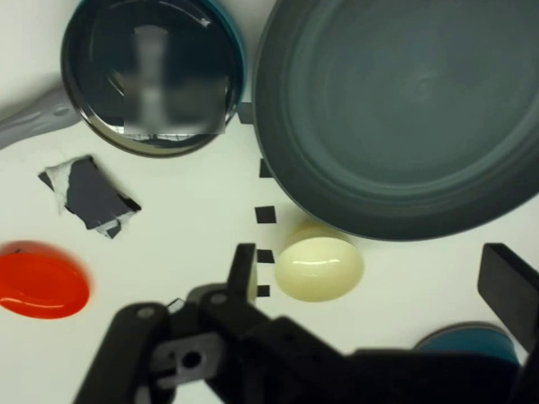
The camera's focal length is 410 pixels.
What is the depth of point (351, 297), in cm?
44.7
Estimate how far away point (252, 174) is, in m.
0.352
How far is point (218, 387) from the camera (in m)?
0.113
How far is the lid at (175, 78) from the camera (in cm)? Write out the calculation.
Physical span ≈ 11.7 cm
Edges: (63, 78), (244, 78)
Span in the image = 244 − 63 = 181 px
Depth = focal length × physical span / span in the image = 410 × 11.7 / 181 = 26.5 cm
